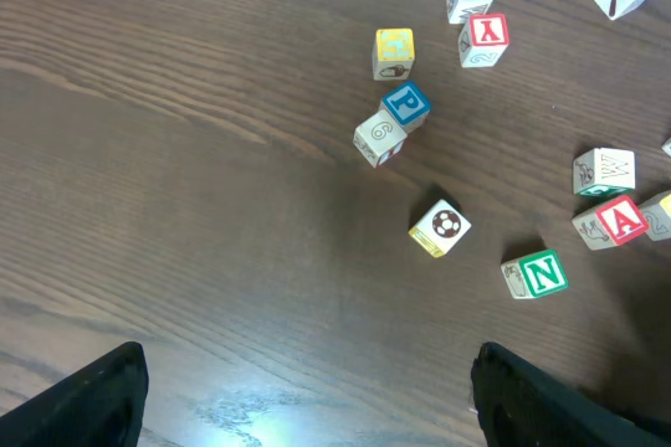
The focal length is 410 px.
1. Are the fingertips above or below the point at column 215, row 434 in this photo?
Above.
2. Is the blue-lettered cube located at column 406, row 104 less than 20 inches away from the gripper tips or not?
Yes.
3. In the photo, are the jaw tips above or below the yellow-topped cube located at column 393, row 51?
Below.
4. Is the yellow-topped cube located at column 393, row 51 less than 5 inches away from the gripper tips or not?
No.
